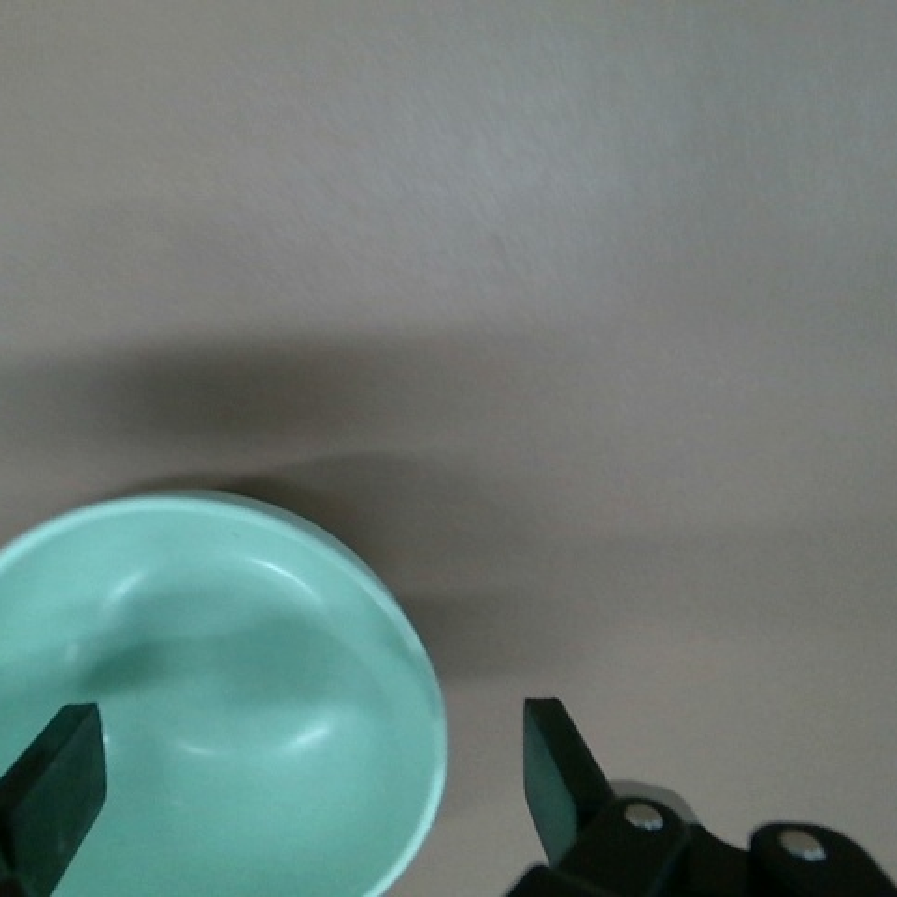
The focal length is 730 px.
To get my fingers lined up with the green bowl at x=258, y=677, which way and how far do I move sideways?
Best guess: 2.0 cm left.

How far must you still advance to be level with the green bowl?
It's 5.5 cm.

